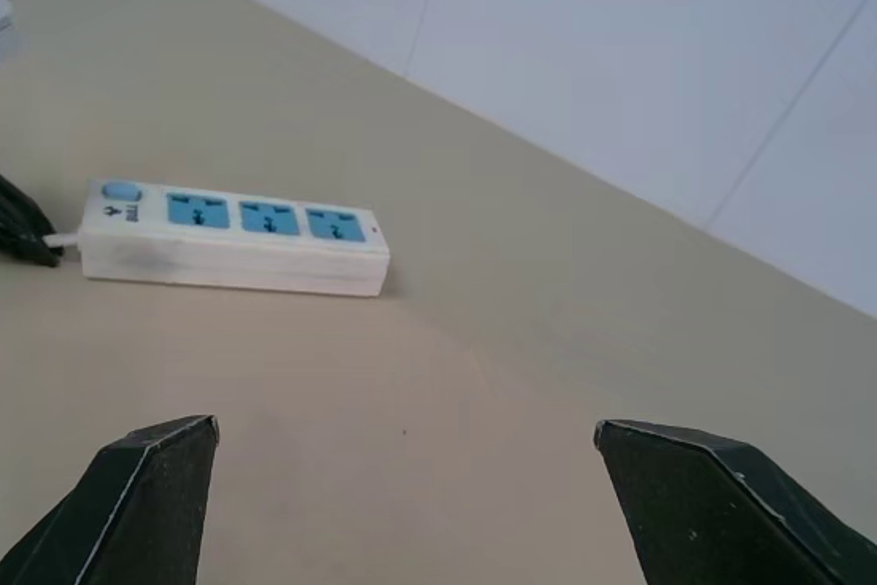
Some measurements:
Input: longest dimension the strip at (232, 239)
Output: 168 millimetres
